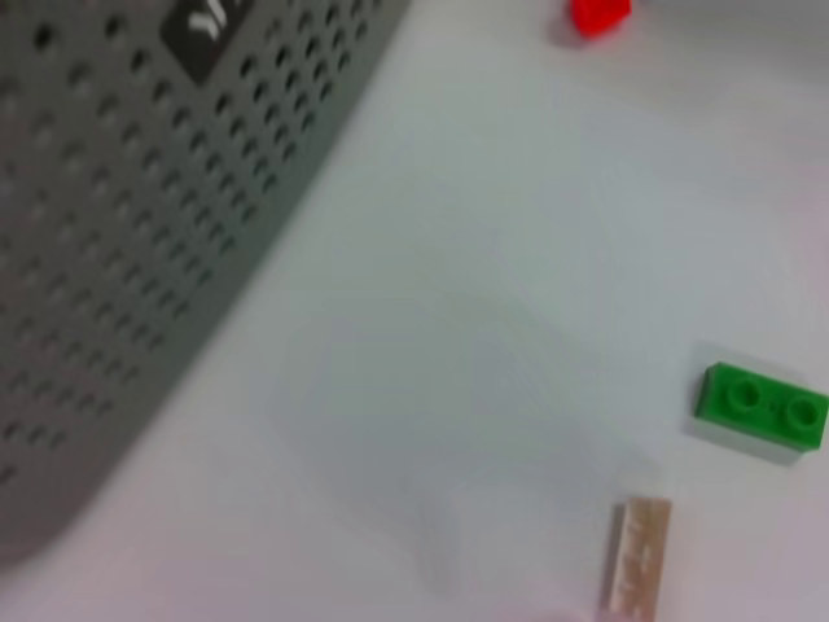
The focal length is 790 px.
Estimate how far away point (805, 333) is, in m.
0.23
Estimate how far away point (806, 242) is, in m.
0.24
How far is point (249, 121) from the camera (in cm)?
18.4
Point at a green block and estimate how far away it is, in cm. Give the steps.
Location: (775, 411)
Edges: (754, 435), (772, 380)
Apparent span = √((772 − 754)² + (435 − 380)²) = 58 px
True span ≈ 1.6 cm
Distance = focal length × true span ÷ apparent span = 790 × 1.6 ÷ 58 = 21.8 cm
